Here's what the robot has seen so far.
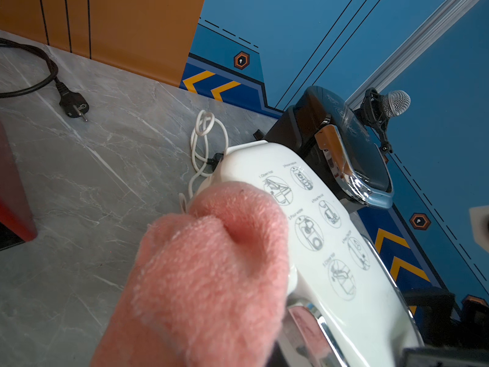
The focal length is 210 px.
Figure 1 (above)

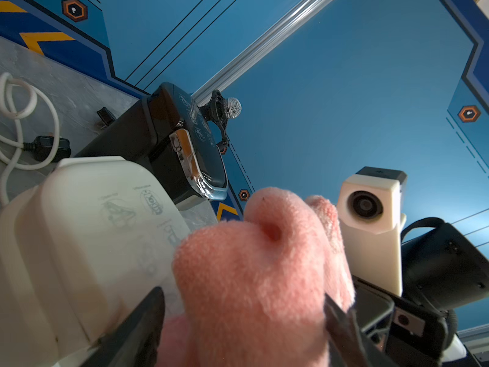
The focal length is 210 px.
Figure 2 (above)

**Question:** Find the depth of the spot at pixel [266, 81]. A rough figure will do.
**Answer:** The spot at pixel [266, 81] sits about 76 centimeters away.

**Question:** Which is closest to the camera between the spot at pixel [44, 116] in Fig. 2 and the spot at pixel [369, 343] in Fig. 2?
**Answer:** The spot at pixel [369, 343] in Fig. 2.

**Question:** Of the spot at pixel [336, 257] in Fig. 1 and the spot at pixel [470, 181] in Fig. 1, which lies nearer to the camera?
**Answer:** The spot at pixel [336, 257] in Fig. 1, I think.

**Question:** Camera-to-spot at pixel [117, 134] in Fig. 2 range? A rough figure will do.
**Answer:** 33 centimeters from the camera.

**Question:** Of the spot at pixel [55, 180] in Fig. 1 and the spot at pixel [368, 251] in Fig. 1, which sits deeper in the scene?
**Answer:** The spot at pixel [55, 180] in Fig. 1 lies farther out.

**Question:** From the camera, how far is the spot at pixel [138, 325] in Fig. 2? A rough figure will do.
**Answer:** Roughly 7 centimeters.

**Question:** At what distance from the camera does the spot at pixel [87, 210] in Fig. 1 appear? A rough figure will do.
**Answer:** Its depth is about 29 centimeters.

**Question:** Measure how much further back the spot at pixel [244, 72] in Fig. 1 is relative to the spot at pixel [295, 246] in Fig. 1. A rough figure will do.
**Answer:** Roughly 46 centimeters farther from the camera.

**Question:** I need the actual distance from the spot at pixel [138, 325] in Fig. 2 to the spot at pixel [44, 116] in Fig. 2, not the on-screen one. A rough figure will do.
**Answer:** Best guess: 47 centimeters.

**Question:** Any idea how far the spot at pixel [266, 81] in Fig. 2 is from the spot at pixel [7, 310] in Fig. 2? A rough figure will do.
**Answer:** Best guess: 81 centimeters.

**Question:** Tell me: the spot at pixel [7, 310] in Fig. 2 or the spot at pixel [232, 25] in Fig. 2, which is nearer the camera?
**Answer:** The spot at pixel [7, 310] in Fig. 2 is nearer.

